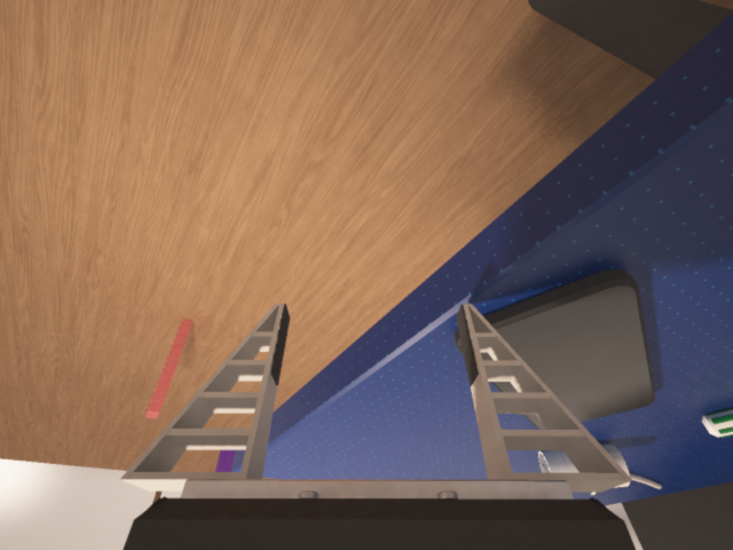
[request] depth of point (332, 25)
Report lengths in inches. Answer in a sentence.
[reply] The depth is 32.5 inches.
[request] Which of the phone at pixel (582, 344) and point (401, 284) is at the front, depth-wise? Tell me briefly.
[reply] Going with the phone at pixel (582, 344).
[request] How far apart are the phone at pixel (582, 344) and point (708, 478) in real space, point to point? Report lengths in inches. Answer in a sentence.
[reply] I'd say 19.6 inches.
